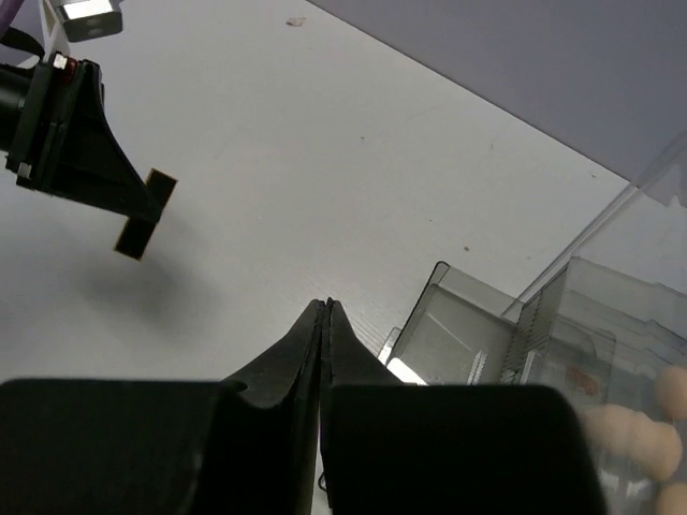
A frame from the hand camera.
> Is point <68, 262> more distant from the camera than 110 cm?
no
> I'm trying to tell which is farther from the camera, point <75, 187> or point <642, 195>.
point <75, 187>
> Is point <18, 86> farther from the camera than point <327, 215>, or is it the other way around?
point <327, 215>
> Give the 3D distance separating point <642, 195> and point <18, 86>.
about 41.9 cm
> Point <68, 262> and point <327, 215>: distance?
about 31.8 cm
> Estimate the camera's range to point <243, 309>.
about 47.1 cm
